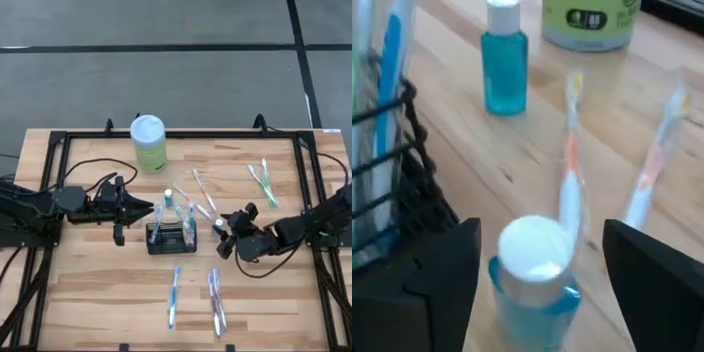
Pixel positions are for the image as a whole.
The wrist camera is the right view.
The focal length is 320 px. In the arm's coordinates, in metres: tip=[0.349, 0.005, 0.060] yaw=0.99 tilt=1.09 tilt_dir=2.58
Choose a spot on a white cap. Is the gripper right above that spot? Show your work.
White cap: pixel (533, 269)
Spot straight below the gripper: (542, 231)
Offset right in the picture ≈ -0.004 m
Offset up in the picture ≈ -0.016 m
Picture right, in the arm's axes = (cos(yaw), sin(yaw)) = (cos(0.99), sin(0.99)) = (0.549, 0.836)
Picture up, in the arm's axes = (-sin(yaw), cos(yaw)) = (-0.836, 0.549)
Move = offset right × picture right + offset up × picture up = -0.004 × (0.549, 0.836) + (-0.016) × (-0.836, 0.549) = (0.011, -0.012) m
Target = tip + move = (0.349, 0.005) + (0.011, -0.012) = (0.360, -0.007) m
Distance to move = √(0.011² + (-0.012)²) = 0.016 m
Lined up (within 0.02 m)? 0.016 < 0.02, so yes
